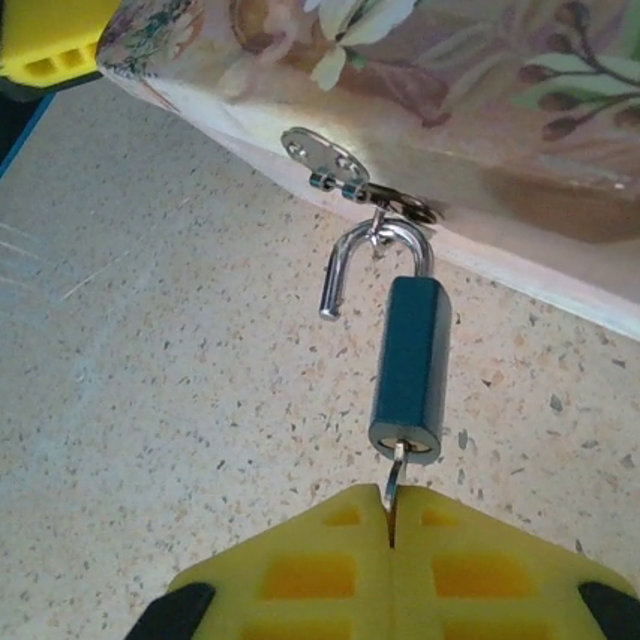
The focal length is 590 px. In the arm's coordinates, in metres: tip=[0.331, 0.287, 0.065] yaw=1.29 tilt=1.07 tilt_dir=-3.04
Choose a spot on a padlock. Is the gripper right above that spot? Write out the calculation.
Padlock: at (411, 373)
Spot straight below the gripper: (533, 546)
Offset right in the image ~ 0.010 m (as if seen from straight overhead; perspective puts the point's pixel left of the landing spot)
Offset up in the image ~ 0.019 m
Image right, in the arm's axes = (cos(yaw), sin(yaw)) = (cos(1.29), sin(1.29)) = (0.277, 0.961)
Image up, in the arm's axes = (-sin(yaw), cos(yaw)) = (-0.961, 0.277)
Move = offset right * image right + offset up * image up = 0.010 * (0.277, 0.961) + 0.019 * (-0.961, 0.277) = (-0.015, 0.015) m
Target = tip + move = (0.331, 0.287) + (-0.015, 0.015) = (0.316, 0.302) m
Distance to move = sqrt((-0.015)**2 + 0.015**2) = 0.021 m
Lined up (within 0.02 m)? 0.021 >= 0.02, so no
